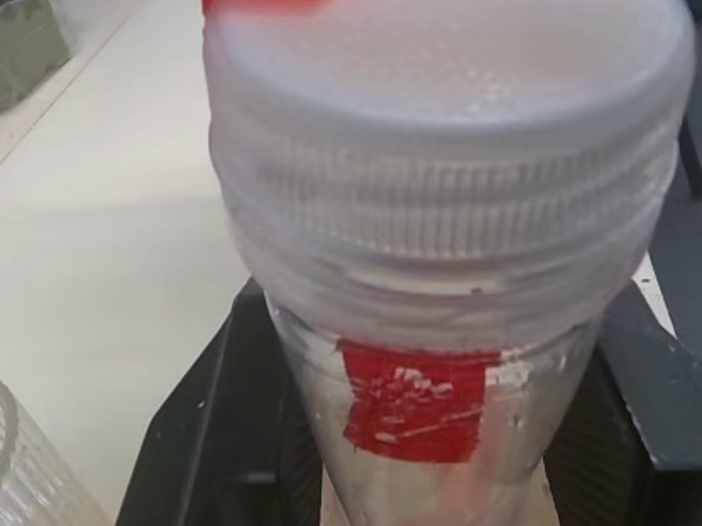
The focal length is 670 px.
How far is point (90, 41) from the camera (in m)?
0.591
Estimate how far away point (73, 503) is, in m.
0.167
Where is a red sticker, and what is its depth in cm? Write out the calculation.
Position in the image: (418, 399)
Edges: (355, 399), (481, 409)
Size in pixels = sqrt((481 - 355)^2 + (409 - 399)^2) = 126 px
True size ≈ 1.1 cm
Depth = focal length * true size / size in pixels = 670 * 1.1 / 126 = 5.8 cm
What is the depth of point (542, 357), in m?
0.059
